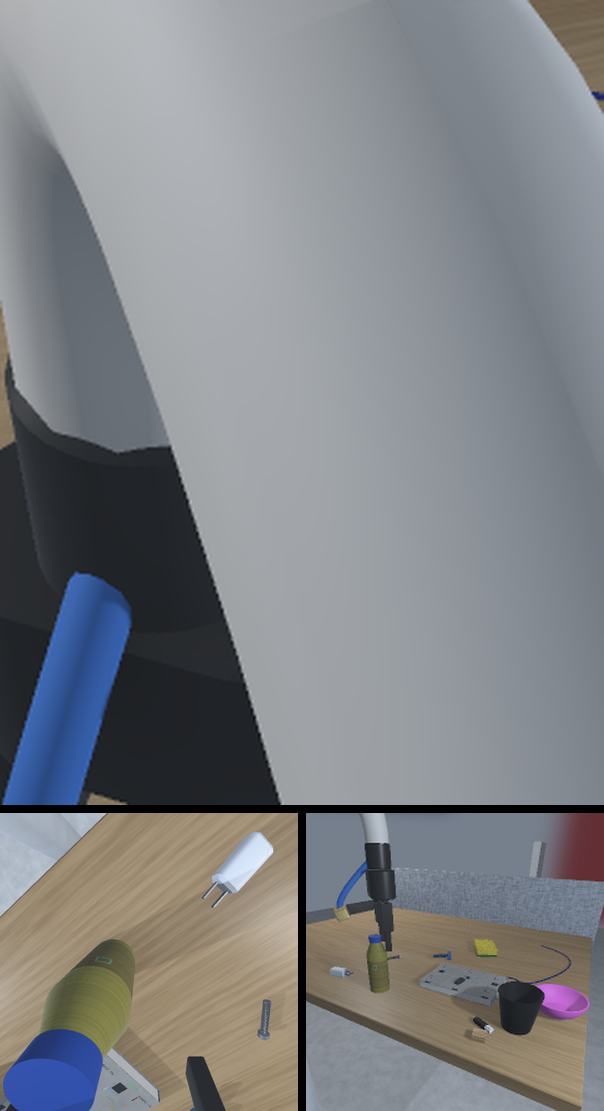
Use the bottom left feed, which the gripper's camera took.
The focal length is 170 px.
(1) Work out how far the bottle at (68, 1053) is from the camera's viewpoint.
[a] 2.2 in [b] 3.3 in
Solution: a
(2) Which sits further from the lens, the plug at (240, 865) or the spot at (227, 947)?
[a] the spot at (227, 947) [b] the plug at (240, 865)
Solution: a
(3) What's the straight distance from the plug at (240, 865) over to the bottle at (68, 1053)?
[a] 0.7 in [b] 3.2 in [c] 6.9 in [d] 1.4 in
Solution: c
